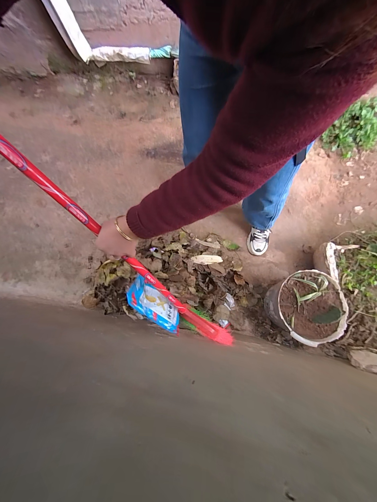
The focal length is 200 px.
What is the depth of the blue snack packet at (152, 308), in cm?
65.4
